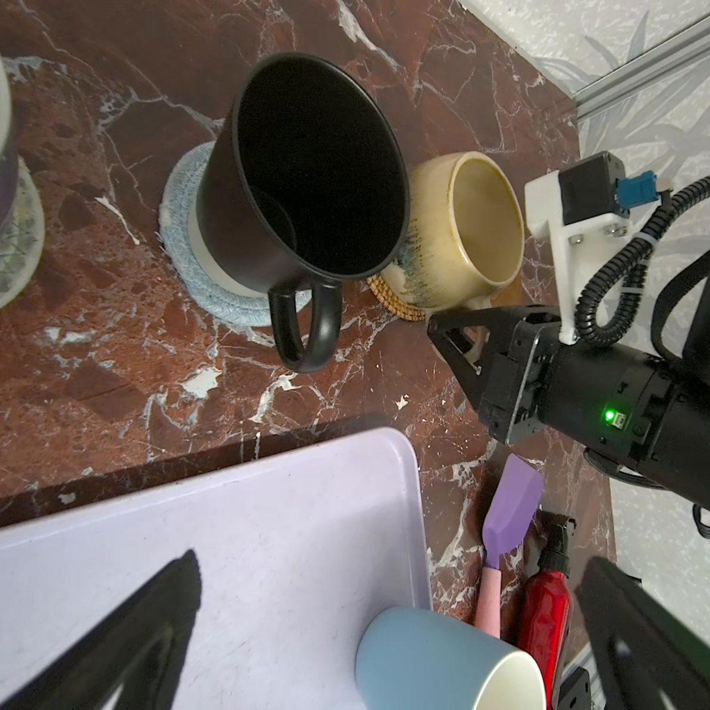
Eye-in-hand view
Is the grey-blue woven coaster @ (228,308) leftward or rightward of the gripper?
left
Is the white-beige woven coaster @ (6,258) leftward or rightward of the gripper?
left
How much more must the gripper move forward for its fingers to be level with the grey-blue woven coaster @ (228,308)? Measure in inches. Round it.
6 inches
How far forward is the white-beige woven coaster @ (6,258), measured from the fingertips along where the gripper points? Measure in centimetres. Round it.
11 centimetres
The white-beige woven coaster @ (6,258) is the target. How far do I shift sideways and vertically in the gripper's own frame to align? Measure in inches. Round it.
7 inches left, 2 inches up
